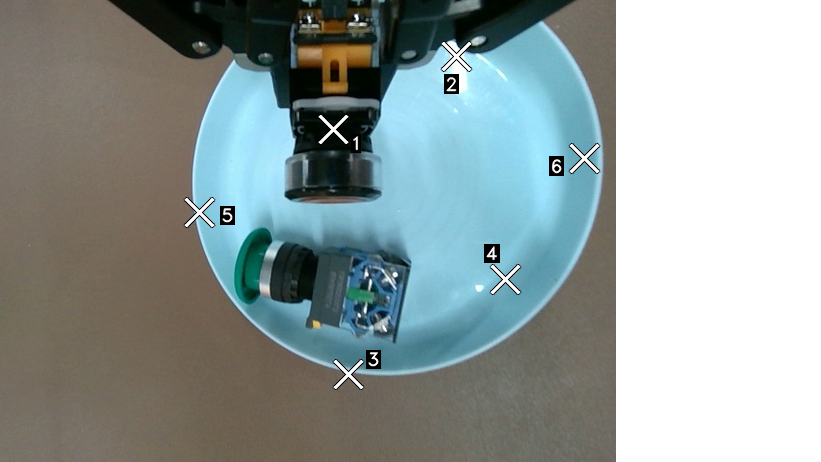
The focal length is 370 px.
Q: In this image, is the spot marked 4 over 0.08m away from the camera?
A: yes
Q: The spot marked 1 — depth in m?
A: 0.124
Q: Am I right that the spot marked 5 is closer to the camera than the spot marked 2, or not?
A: no
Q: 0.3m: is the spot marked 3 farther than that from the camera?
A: no
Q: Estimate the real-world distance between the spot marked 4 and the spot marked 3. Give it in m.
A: 0.088
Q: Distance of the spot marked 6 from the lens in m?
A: 0.145
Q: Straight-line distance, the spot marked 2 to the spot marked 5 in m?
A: 0.147
